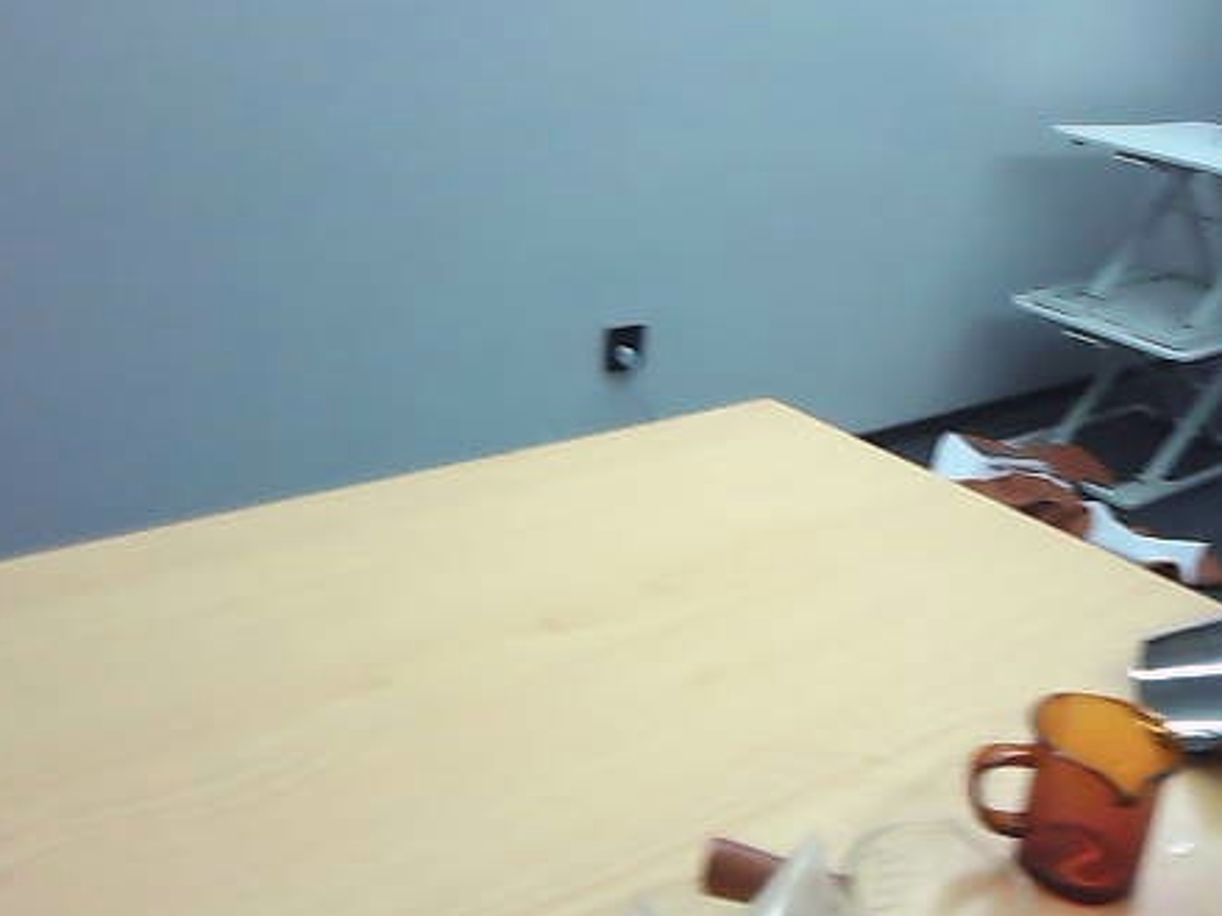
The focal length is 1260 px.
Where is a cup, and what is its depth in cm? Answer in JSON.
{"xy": [1100, 755], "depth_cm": 47.7}
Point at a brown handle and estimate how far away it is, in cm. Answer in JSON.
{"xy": [997, 755], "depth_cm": 48.3}
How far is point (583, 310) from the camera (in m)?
2.173
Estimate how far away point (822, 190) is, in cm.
245.3
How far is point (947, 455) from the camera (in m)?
2.728
